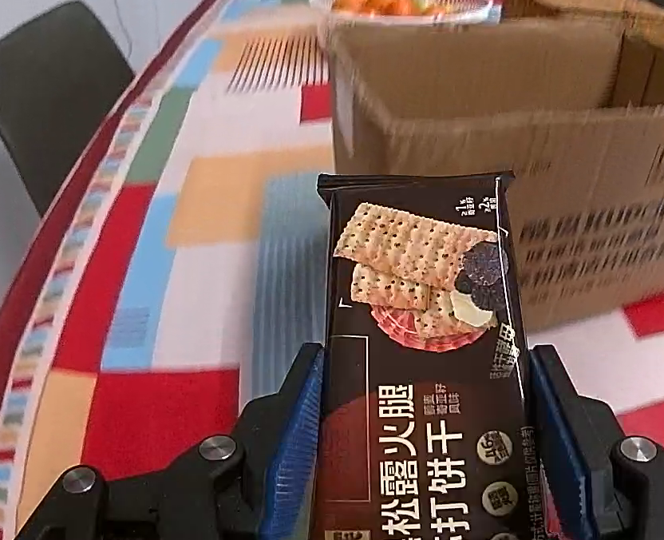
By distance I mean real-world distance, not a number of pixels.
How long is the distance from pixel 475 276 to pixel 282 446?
0.065m

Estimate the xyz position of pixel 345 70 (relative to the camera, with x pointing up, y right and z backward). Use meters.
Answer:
(0.097, 0.004, -0.228)

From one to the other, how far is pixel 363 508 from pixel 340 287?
0.056 metres

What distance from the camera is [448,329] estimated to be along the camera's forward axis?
4.57 inches

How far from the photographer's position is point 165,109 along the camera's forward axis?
0.545 m

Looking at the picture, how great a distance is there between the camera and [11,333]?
32.0 centimetres

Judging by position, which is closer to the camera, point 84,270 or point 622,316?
point 622,316

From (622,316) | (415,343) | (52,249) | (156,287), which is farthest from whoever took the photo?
(52,249)

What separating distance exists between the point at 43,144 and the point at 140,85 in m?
0.241

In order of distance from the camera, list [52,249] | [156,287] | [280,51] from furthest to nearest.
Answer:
[280,51], [52,249], [156,287]

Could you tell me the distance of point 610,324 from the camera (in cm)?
28.7

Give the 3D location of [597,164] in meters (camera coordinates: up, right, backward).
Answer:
(0.048, 0.120, -0.197)

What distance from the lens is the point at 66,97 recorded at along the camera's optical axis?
2.491 feet

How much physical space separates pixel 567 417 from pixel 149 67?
75.3 cm

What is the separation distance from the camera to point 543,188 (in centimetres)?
20.3

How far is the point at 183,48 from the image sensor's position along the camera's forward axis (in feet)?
2.322

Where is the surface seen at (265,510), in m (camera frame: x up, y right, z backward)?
(-0.040, -0.012, -0.074)

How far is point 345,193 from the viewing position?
0.465ft

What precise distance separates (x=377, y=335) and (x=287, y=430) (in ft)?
0.122

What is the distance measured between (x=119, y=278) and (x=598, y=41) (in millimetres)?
406

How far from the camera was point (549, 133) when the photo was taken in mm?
183

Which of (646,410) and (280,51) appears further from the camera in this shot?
(280,51)
